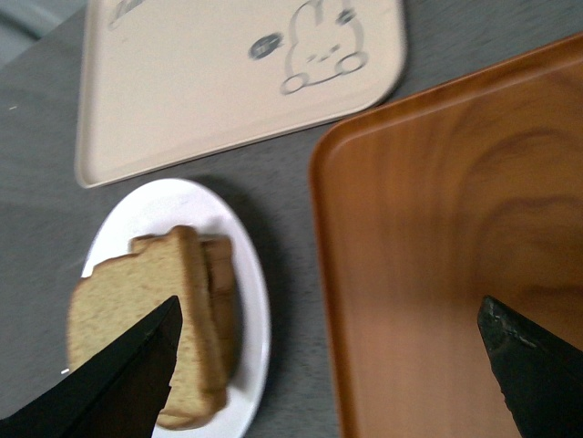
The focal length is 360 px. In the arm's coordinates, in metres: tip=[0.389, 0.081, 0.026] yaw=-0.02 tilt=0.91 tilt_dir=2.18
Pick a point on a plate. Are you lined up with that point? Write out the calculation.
Plate: pixel (162, 204)
Where the gripper would land if lowered straight down: (442, 297)
Gap right in the picture ≈ -0.205 m
Gap up in the picture ≈ 0.070 m
Picture right, in the arm's axes = (cos(yaw), sin(yaw)) = (cos(-0.02), sin(-0.02)) = (1.000, -0.020)
Picture up, in the arm's axes = (-sin(yaw), cos(yaw)) = (0.020, 1.000)
Move = gap right × picture right + gap up × picture up = -0.205 × (1.000, -0.020) + 0.070 × (0.020, 1.000) = (-0.204, 0.074) m
Target = tip + move = (0.389, 0.081) + (-0.204, 0.074) = (0.185, 0.155) m
Length of the move = √((-0.204)² + 0.074²) = 0.217 m
Lined up (within 0.02 m)? 0.217 ≥ 0.02, so no
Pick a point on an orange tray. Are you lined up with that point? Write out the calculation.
Orange tray: pixel (448, 189)
Where the gripper would land if lowered straight down: (442, 297)
Gap right in the picture ≈ 0.007 m
Gap up in the picture ≈ 0.061 m
Picture right, in the arm's axes = (cos(yaw), sin(yaw)) = (cos(-0.02), sin(-0.02)) = (1.000, -0.020)
Picture up, in the arm's axes = (-sin(yaw), cos(yaw)) = (0.020, 1.000)
Move = gap right × picture right + gap up × picture up = 0.007 × (1.000, -0.020) + 0.061 × (0.020, 1.000) = (0.008, 0.061) m
Target = tip + move = (0.389, 0.081) + (0.008, 0.061) = (0.397, 0.142) m
Length of the move = √(0.008² + 0.061²) = 0.062 m
Lined up (within 0.02 m)? 0.062 ≥ 0.02, so no
